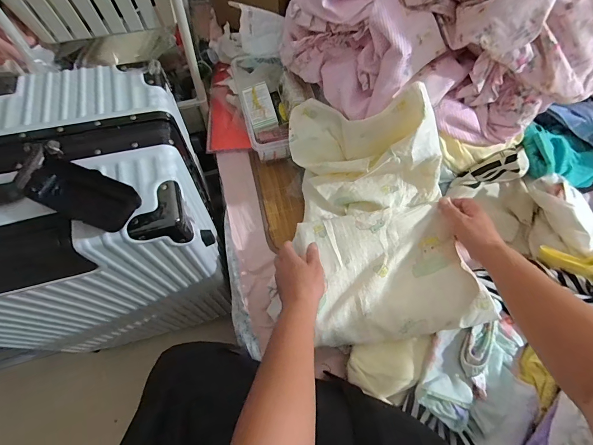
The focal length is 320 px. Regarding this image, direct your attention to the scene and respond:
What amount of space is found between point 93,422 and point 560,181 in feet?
5.898

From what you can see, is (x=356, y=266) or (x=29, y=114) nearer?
(x=29, y=114)

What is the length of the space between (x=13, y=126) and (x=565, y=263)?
80.2cm

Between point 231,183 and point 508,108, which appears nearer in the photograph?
point 508,108

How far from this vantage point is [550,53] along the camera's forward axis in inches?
16.54

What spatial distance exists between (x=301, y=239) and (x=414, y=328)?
0.740 feet

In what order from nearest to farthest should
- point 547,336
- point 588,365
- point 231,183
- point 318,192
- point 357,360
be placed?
point 588,365
point 547,336
point 357,360
point 318,192
point 231,183

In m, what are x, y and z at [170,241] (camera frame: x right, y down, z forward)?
(-0.150, 0.022, 0.377)

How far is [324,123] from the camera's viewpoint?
552 mm

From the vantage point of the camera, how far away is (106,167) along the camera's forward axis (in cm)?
36.2

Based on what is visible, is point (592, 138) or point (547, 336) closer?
point (547, 336)

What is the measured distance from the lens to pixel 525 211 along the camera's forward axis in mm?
593

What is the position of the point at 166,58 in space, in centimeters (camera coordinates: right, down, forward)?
(-30.4, -38.6, 74.4)

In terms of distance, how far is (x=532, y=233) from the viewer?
592 mm

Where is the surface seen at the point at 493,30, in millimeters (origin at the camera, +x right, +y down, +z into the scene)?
(246, -239, 395)

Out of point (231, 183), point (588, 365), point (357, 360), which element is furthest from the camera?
point (231, 183)

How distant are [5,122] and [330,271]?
0.473 meters

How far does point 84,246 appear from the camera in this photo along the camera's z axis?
12.95 inches

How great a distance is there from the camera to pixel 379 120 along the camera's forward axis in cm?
49.2

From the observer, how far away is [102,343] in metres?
0.863

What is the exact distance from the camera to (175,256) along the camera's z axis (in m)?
0.421

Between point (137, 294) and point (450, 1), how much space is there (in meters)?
0.637

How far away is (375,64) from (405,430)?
1.655 feet
